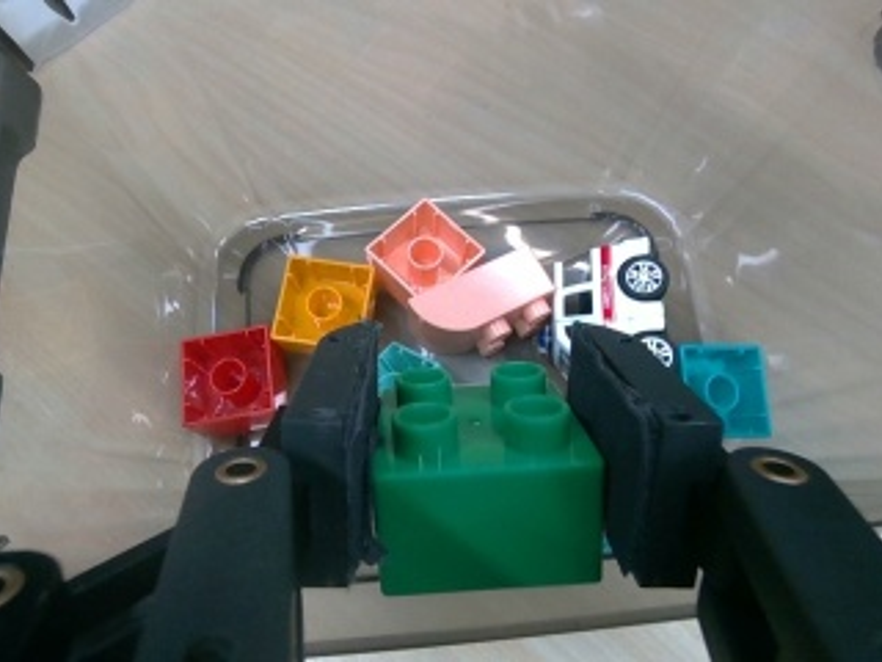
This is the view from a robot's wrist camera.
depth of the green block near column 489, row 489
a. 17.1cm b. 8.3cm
b
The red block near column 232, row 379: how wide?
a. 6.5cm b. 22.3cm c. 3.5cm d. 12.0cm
c
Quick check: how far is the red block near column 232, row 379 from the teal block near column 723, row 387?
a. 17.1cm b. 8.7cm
a
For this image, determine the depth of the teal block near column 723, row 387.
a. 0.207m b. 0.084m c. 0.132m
a
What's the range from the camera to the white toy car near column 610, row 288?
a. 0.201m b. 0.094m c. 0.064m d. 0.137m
a
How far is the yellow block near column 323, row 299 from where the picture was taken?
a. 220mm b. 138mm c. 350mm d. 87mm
a
